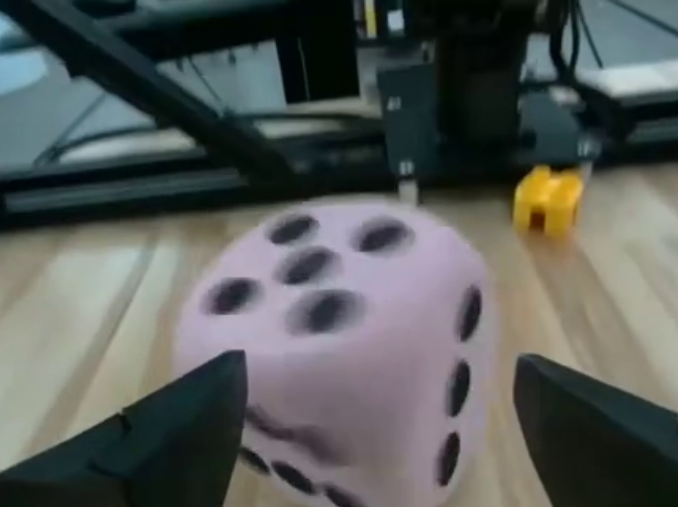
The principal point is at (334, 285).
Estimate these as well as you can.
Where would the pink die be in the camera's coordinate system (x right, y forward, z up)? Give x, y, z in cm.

(0.2, 12.8, -0.1)

